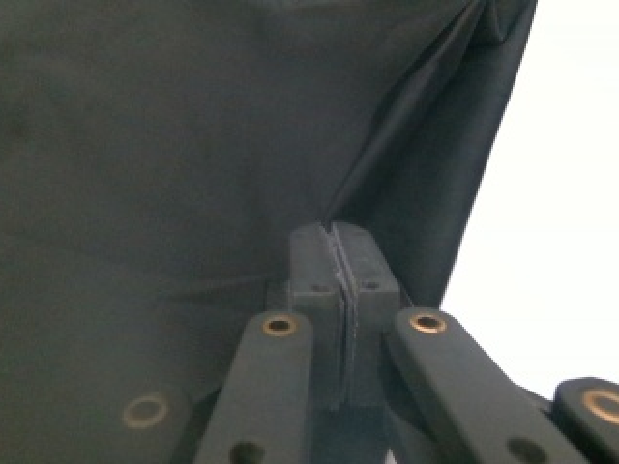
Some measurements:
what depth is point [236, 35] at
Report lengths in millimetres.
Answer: It's about 148 mm away.
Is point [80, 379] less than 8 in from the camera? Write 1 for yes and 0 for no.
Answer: 1
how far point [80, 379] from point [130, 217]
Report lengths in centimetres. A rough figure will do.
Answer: That's roughly 5 cm.
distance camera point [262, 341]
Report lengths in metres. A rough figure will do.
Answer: 0.07 m or so.
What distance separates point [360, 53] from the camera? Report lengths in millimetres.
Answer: 139 mm from the camera.
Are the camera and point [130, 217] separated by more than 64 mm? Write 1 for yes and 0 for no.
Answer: 1
